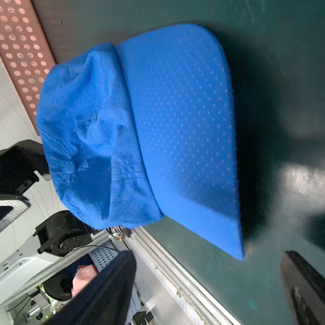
Verify: the brim at (183, 135) has smaller depth from the camera than pixel (219, 310). (Y/N) Y.
Identify whichever of pixel (136, 250) and pixel (208, 49) lies farther from the camera. Pixel (136, 250).
distance from camera to pixel (261, 299)? No need to be exact. 14 cm.
Estimate the distance between the camera and pixel (41, 253). No need to be exact. 46 cm.
What's the extra depth of pixel (28, 127) beyond pixel (263, 15)? No need to be exact. 63 cm.
I need the actual distance from pixel (41, 253) to pixel (136, 250), not the on-screen one. No need to be exact. 19 cm.
What's the as-the-crow-flies distance from pixel (219, 310) to the brim at (183, 135)? No need to be exact. 21 cm.
